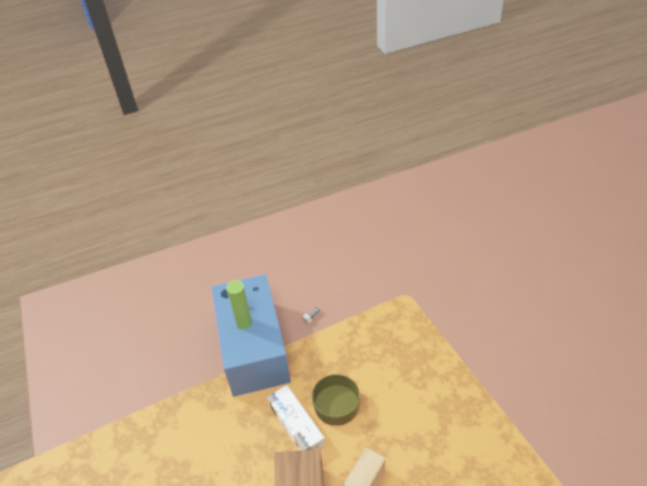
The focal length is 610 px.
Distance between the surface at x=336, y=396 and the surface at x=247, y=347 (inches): 4.8
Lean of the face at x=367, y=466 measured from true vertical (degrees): 90
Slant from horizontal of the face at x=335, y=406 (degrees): 0
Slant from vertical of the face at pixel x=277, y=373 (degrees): 0
